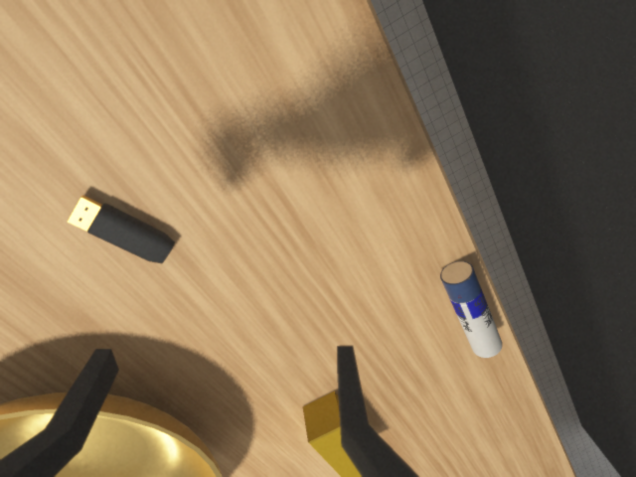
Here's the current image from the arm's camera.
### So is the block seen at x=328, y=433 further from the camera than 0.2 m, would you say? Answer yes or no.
Yes

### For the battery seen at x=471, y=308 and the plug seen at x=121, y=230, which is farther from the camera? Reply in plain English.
Comparing how far the battery seen at x=471, y=308 and the plug seen at x=121, y=230 are from the camera, the farther is the battery.

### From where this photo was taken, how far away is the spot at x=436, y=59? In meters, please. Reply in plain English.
The spot at x=436, y=59 is at a depth of 0.91 m.

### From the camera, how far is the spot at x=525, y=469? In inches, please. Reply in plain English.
The camera is separated from the spot at x=525, y=469 by 15 in.

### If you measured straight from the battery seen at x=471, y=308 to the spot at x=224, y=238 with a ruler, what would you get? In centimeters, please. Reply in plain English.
The estimated distance from the spot at x=224, y=238 to the battery seen at x=471, y=308 is 14 cm.

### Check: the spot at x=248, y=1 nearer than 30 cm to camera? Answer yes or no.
Yes

